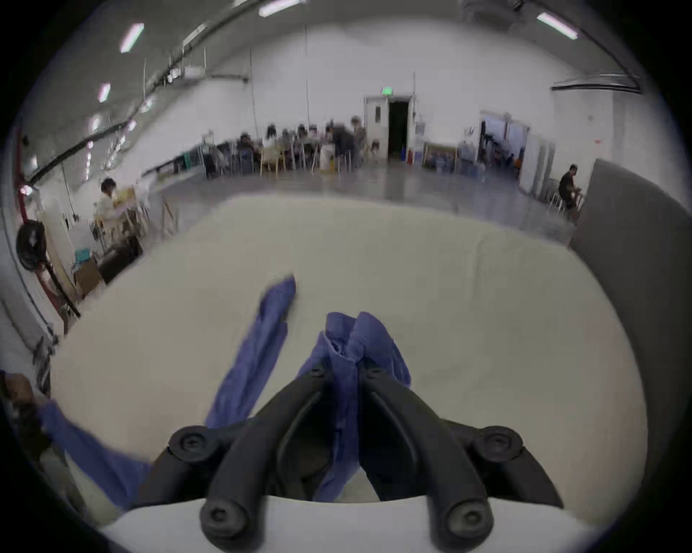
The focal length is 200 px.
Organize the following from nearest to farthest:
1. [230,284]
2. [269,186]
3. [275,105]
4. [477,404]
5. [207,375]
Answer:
[477,404] → [207,375] → [230,284] → [269,186] → [275,105]

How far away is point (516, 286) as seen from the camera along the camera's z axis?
437 millimetres

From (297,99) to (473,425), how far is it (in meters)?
8.326

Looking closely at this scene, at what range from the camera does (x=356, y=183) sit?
11.293ft

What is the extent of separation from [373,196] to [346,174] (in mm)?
1747

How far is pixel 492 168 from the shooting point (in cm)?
512.6

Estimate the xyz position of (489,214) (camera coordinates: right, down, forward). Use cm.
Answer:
(215.9, -93.6, 250.4)

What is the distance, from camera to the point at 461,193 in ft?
11.116

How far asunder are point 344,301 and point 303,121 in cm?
777.6

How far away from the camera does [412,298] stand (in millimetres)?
422

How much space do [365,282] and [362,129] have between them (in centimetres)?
504.9

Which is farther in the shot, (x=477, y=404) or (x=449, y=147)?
(x=449, y=147)

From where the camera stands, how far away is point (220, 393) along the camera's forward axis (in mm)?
255

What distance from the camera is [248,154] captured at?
4.477 metres

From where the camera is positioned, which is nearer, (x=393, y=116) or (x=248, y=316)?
(x=248, y=316)

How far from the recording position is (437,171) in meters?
4.993

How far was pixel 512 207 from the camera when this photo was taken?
307.7 cm

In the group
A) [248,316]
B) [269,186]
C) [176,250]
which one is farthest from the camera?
[269,186]

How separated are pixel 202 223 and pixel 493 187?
6.344m

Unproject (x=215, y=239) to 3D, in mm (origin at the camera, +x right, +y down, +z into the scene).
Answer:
(-498, -145, 677)

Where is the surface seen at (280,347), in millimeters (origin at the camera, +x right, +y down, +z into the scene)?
(-115, 125, 335)

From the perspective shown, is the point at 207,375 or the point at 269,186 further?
the point at 269,186

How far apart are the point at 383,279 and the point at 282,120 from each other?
8231 mm
